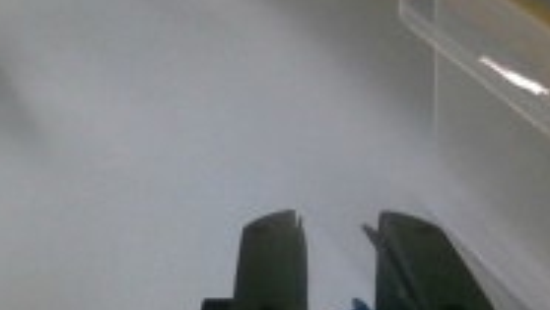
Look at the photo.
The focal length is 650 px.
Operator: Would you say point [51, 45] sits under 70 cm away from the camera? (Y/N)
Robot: Y.
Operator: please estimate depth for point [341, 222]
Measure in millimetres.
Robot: Roughly 239 mm.
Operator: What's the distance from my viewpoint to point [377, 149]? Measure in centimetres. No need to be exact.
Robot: Roughly 26 cm.
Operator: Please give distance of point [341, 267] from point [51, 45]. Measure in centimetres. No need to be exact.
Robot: Roughly 21 cm.
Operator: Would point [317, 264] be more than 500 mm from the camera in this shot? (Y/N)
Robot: N.
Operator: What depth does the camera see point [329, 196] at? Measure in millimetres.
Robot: Roughly 249 mm.
